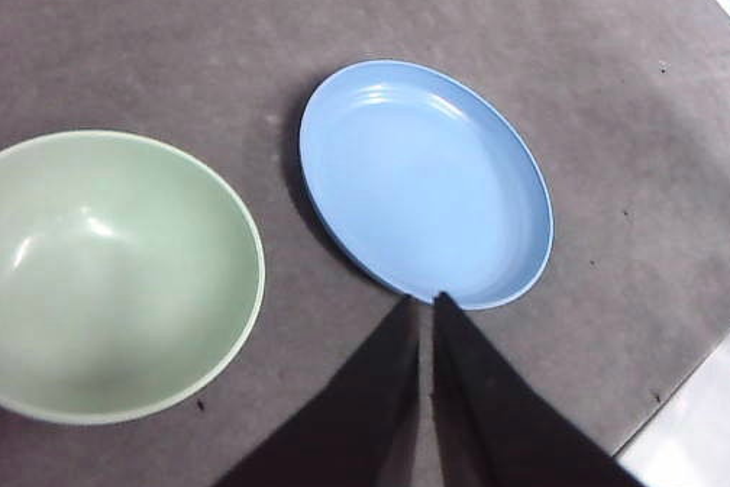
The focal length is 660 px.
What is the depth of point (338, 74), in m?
0.46
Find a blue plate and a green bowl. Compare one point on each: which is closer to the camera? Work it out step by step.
Blue plate: at (423, 181), depth ≈ 47.2 cm
Green bowl: at (99, 271), depth ≈ 33.7 cm
Comparison: 33.7 < 47.2
Closer: green bowl
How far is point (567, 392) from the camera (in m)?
0.44
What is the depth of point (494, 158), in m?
0.52
